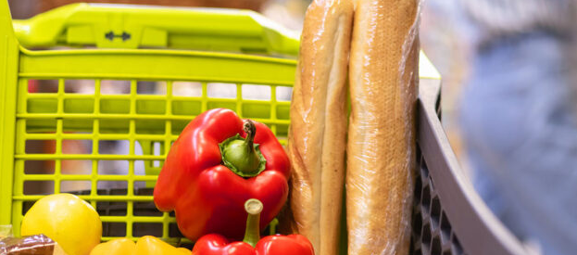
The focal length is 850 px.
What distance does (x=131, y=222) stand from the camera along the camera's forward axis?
1.16 metres

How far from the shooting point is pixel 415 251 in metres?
1.04

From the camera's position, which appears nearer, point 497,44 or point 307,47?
point 307,47

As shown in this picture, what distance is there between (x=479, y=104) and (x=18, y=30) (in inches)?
47.4

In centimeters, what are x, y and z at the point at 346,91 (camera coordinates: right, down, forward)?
(8, -5, 116)

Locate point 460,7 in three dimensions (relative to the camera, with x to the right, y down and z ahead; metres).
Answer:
(0.47, -0.32, 2.28)

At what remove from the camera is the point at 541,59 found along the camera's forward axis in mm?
1995

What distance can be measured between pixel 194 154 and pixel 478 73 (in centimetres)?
129

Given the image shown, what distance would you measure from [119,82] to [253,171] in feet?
7.35

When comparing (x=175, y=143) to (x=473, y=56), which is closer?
(x=175, y=143)

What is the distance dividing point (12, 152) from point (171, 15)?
0.31 m

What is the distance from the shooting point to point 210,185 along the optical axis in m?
1.03

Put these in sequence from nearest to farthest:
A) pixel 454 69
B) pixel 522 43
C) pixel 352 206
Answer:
pixel 352 206 → pixel 522 43 → pixel 454 69

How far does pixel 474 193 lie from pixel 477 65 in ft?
4.75

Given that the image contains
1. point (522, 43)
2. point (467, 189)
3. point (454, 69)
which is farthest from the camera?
point (454, 69)

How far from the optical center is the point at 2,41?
3.84ft

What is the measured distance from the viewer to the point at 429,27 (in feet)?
22.0

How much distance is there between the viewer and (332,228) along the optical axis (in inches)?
43.1

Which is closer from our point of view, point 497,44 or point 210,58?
point 210,58

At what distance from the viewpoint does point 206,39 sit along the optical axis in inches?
53.1

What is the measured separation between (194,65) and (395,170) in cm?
33

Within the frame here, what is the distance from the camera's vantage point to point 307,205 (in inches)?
42.8

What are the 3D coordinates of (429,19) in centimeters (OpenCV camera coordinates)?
(110, -84, 660)
